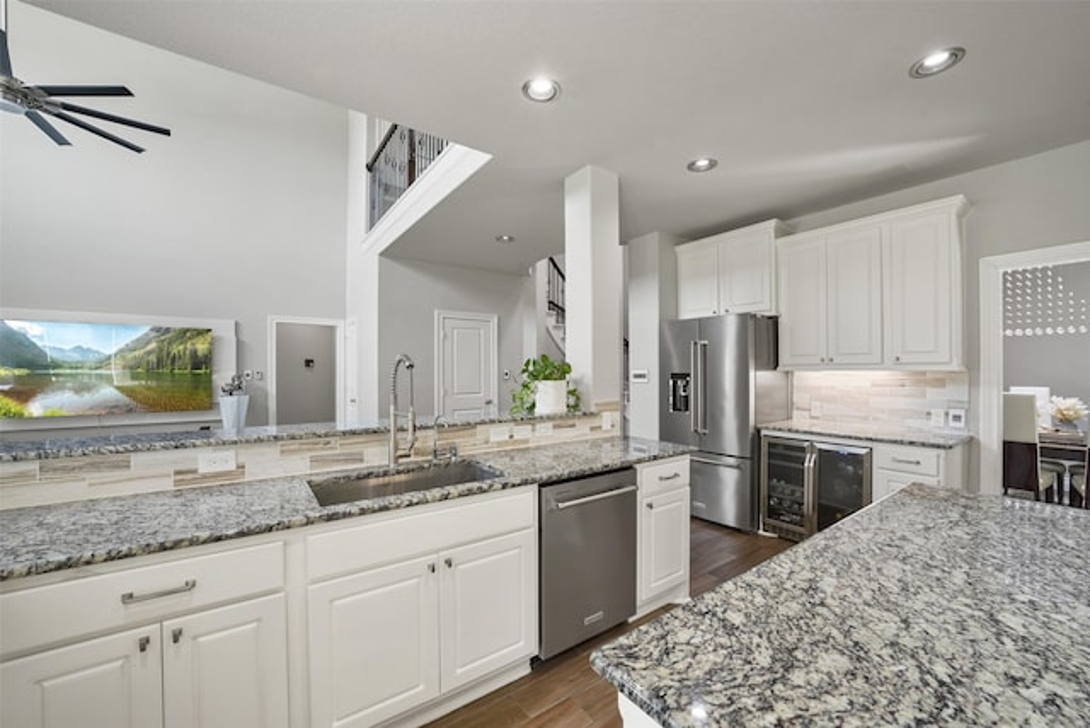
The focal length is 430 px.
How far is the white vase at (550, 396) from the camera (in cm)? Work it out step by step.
Edge pixels: (550, 379), (550, 415)
Actual size: about 22.1 cm
Size in the image = 415 - 379 = 36 px
Distance from the camera = focal length * actual size / size in the image = 430 * 22.1 / 36 = 264.0 cm
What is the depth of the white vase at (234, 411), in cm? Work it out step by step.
Edge pixels: (234, 394), (234, 434)
Actual size: about 25.2 cm
Size in the image = 434 - 394 = 40 px
Distance from the camera = focal length * actual size / size in the image = 430 * 25.2 / 40 = 270.9 cm
